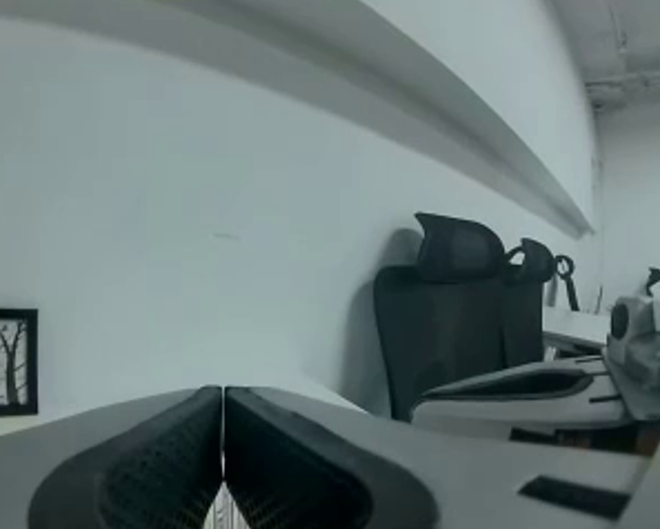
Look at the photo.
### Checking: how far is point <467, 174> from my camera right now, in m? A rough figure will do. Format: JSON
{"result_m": 1.20}

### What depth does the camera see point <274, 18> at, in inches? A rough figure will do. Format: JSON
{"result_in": 21}

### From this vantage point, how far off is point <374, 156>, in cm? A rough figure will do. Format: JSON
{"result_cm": 81}

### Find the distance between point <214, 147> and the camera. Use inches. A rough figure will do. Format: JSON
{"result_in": 20}

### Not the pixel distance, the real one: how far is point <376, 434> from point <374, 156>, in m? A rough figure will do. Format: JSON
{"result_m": 0.79}

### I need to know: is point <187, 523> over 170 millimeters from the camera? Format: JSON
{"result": false}

